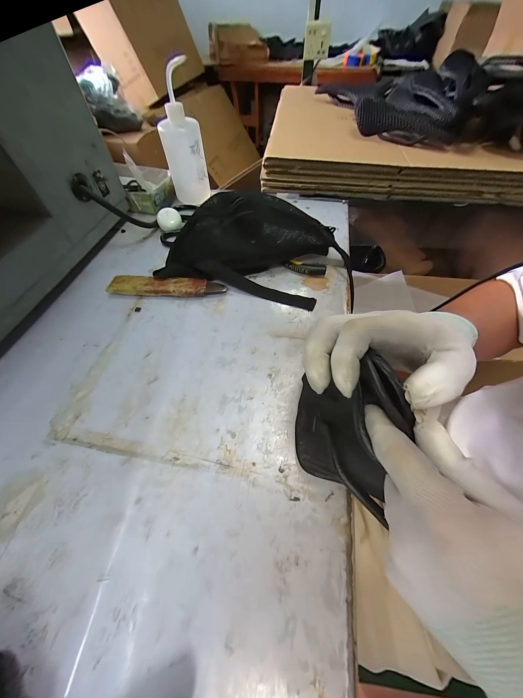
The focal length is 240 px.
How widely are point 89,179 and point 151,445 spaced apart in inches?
18.06

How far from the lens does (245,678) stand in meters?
0.176

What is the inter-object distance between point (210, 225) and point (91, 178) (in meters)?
0.228

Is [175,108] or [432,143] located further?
[432,143]

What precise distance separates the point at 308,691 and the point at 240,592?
0.073m

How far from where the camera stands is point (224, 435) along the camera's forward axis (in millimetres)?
272

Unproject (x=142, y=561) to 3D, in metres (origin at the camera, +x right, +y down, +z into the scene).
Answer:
(-0.105, 0.188, 0.212)

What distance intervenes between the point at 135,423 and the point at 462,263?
142.3cm

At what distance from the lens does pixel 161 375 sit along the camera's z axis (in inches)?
12.32

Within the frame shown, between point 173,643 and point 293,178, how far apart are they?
72.1 cm

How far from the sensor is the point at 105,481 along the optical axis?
247 mm

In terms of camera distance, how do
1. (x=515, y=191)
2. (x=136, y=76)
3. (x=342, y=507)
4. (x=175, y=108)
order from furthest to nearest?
(x=136, y=76), (x=515, y=191), (x=175, y=108), (x=342, y=507)

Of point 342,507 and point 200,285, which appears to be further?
point 200,285

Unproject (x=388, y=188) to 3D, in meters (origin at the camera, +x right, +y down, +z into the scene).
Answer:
(0.281, -0.354, 0.531)

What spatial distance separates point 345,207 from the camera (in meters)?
0.533

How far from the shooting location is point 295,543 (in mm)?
218

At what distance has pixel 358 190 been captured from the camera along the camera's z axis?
54.1 cm

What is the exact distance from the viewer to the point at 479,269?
3.550ft

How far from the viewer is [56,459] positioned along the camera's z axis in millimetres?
259

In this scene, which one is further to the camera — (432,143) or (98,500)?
(432,143)

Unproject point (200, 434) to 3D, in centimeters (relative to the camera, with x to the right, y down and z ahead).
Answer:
(-6.9, 9.7, 27.2)

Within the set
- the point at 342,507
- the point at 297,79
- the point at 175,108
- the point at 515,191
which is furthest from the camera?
the point at 297,79

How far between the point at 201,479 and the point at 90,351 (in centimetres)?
23.7
